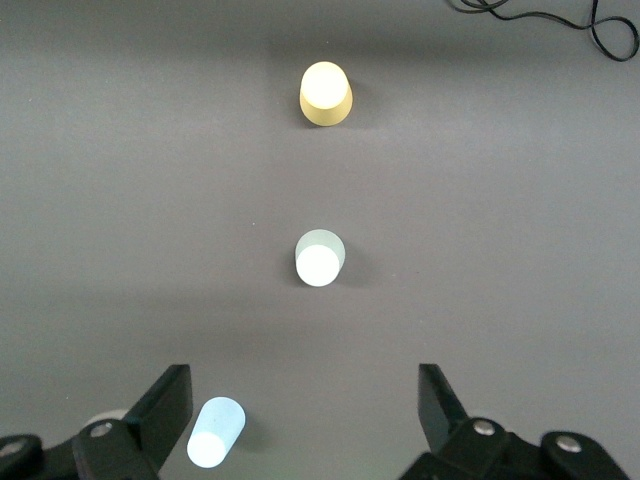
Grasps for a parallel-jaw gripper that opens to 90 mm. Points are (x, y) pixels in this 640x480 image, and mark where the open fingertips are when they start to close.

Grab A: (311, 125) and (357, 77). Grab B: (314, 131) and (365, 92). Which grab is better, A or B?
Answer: A

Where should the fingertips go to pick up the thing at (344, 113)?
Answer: [[295, 98], [354, 93]]

